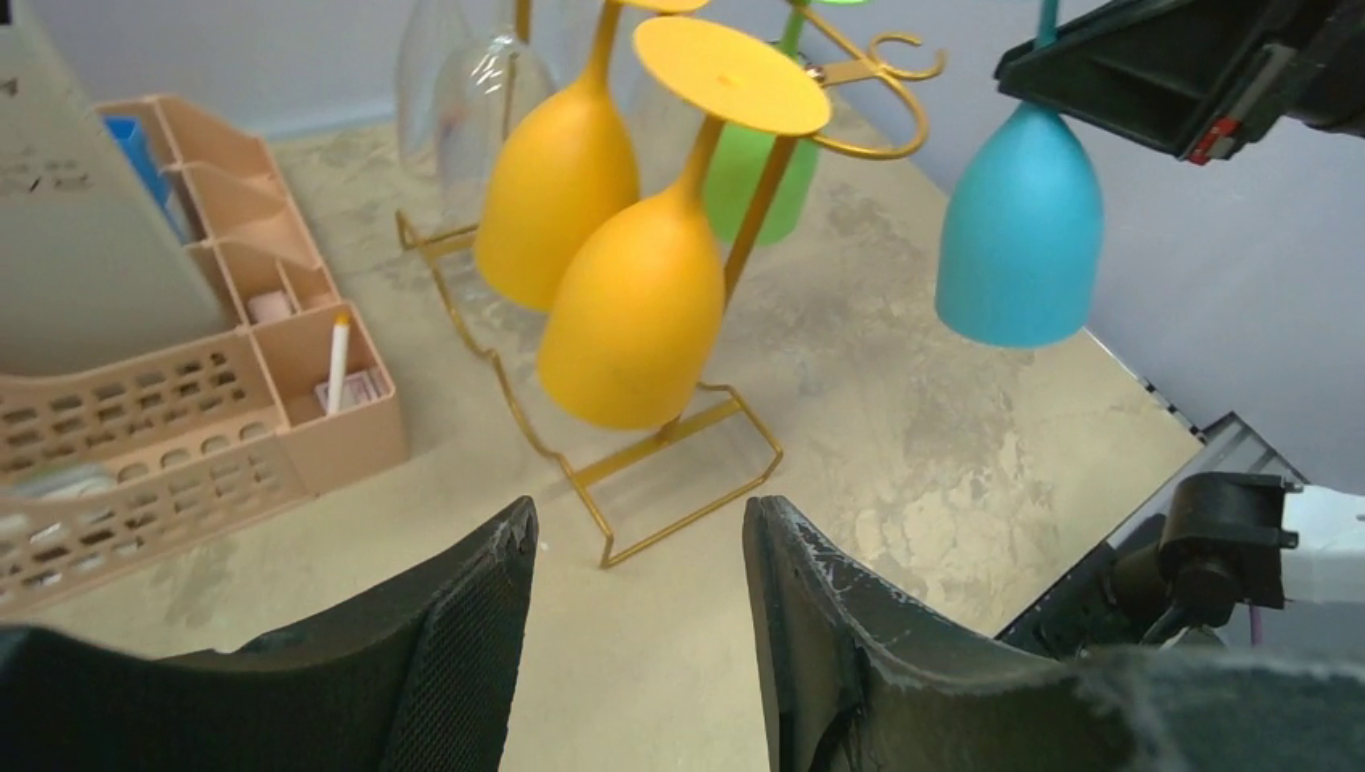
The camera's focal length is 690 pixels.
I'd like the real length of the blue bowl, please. 11.4 cm
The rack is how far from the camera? 50.4 cm
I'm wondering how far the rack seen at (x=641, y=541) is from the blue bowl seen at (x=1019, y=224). 32.3 cm
